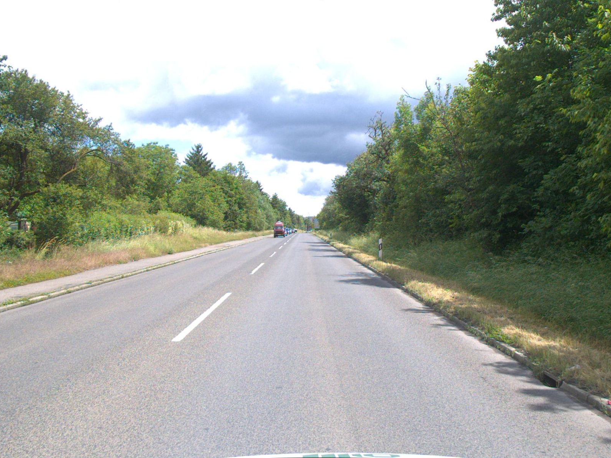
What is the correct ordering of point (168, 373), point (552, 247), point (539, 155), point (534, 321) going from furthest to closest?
point (539, 155)
point (552, 247)
point (534, 321)
point (168, 373)

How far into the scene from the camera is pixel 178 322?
10.0 meters

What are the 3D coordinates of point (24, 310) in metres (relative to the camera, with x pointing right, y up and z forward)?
(-5.78, -1.59, 12.83)

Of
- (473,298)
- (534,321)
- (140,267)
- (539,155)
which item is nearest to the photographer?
(534,321)

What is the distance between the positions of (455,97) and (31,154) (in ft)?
59.7

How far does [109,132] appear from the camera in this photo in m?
28.7

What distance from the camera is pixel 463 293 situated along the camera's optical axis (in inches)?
543

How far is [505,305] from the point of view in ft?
39.5

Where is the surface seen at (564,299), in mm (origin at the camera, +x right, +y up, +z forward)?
(4441, -1153, 10469)

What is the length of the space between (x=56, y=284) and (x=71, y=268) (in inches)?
141

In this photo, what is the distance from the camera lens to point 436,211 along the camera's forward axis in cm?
3090

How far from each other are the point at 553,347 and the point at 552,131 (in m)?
12.2

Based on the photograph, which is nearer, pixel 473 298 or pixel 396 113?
pixel 473 298

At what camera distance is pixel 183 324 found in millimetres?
9726

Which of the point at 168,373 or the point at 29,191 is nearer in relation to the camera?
the point at 168,373

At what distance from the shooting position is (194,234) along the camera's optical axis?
6863 centimetres

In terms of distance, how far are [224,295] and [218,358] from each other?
6.95m

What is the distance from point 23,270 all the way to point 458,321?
527 inches

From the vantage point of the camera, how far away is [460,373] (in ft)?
21.7

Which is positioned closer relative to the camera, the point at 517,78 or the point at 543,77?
the point at 543,77

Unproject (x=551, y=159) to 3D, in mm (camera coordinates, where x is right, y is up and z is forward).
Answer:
(6882, 1856, 17075)

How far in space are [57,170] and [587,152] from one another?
82.3 ft

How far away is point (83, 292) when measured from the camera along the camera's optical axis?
16370 millimetres
